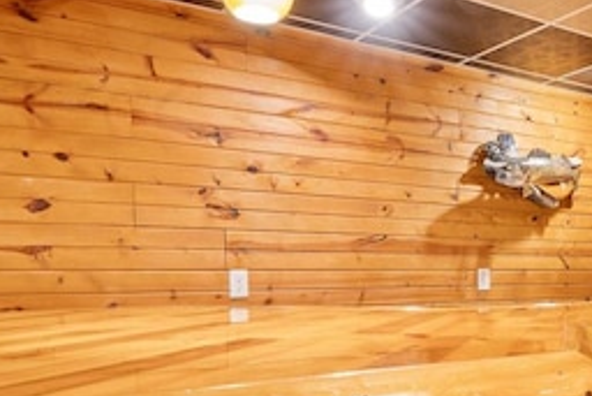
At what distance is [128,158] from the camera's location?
10.9ft

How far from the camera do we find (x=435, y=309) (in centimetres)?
139

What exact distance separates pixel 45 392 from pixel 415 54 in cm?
367

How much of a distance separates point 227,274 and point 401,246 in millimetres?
1073

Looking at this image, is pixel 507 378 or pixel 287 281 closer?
pixel 507 378

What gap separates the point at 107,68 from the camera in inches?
132

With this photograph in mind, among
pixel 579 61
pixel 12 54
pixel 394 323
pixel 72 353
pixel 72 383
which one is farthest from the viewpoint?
pixel 579 61

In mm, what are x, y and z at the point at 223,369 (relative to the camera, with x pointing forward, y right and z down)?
(672, -69, 177)

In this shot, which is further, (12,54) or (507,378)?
(12,54)

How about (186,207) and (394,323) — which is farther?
(186,207)

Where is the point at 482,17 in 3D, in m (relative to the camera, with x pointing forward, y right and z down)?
(3.36, 0.99, -0.94)

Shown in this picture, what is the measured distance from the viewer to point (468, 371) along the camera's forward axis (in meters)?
0.70

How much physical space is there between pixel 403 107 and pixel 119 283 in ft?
6.26

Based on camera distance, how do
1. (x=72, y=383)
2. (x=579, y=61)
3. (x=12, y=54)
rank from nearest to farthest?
(x=72, y=383), (x=12, y=54), (x=579, y=61)

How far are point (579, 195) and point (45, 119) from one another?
11.2 feet

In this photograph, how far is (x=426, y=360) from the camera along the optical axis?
2.36ft

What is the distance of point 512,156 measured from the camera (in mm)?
4027

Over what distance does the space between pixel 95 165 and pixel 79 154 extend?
80 millimetres

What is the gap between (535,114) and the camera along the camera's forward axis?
4.38m

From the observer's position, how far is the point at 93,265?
3.22m

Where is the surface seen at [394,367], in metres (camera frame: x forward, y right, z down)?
(0.68, 0.11, 0.18)

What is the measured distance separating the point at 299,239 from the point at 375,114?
2.96 feet

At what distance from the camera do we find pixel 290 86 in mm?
3702
